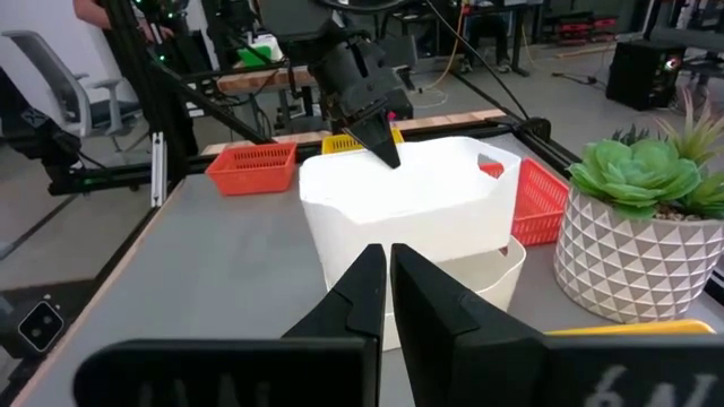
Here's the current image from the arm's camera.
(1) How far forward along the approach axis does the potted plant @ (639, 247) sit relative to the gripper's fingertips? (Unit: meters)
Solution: 0.187
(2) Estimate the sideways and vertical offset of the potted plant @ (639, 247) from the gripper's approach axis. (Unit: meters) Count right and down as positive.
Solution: (0.230, 0.091)
